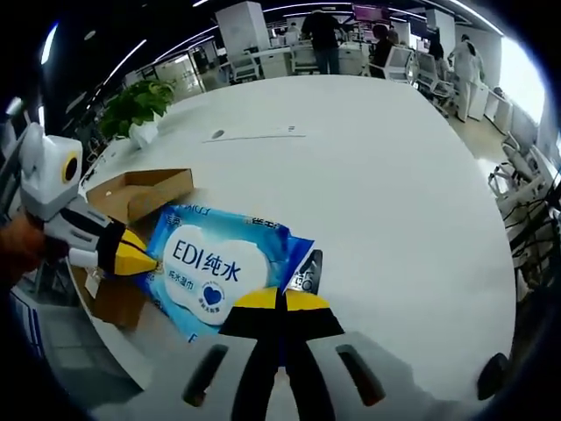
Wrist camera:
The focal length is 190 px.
Roughly how far is the surface at (327, 119) from the surface at (163, 163) in the actual scene, in centimeters? Just the number. Answer: 47.3
How much distance lies between the surface at (334, 67) and the surface at (268, 85), point to point, in centimeters? Just the number. Answer: 207.4
Say how much deeper the surface at (334, 67) sits than the surface at (268, 85). Answer in centimeters. Just the number. Answer: 127.8
Does the camera see the surface at (301, 66) from a shorter distance than the surface at (317, 98)? Return a boolean. Answer: False
From where this photo was taken, how far away is the surface at (281, 260), in centimeters? Just the number. Answer: 12.1
Range to the surface at (327, 119), in centimeters? Just the number. Answer: 41.3
